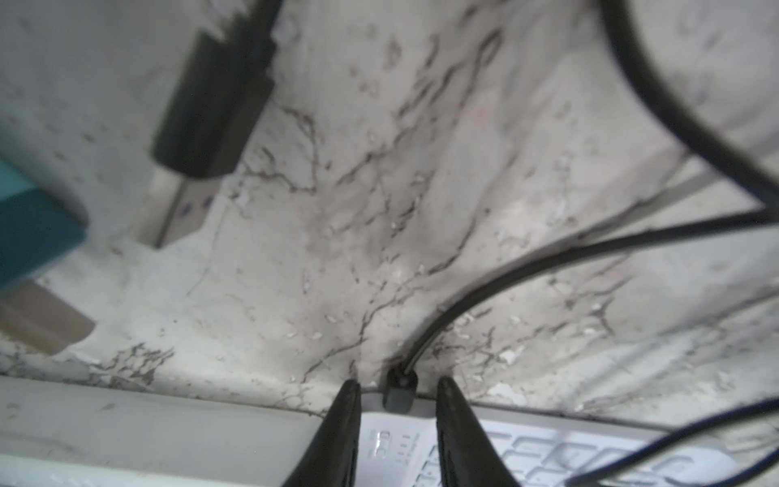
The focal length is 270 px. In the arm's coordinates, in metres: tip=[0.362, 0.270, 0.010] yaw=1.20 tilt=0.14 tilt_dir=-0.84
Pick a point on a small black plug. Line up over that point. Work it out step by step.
Small black plug: at (399, 394)
Spot straight below the gripper: (393, 397)
Gap right in the image ≈ 0.002 m
Gap up in the image ≈ 0.005 m
Image right, in the arm's axes = (cos(yaw), sin(yaw)) = (cos(1.20), sin(1.20)) = (0.362, 0.932)
Image up, in the arm's axes = (-sin(yaw), cos(yaw)) = (-0.932, 0.362)
Move = gap right * image right + gap up * image up = 0.002 * (0.362, 0.932) + 0.005 * (-0.932, 0.362) = (-0.004, 0.004) m
New position = tip + move = (0.362, 0.270) + (-0.004, 0.004) = (0.358, 0.274) m
Distance to move = sqrt((-0.004)^2 + 0.004^2) = 0.006 m
Already lined up (within 0.02 m)? 0.006 < 0.02, so yes
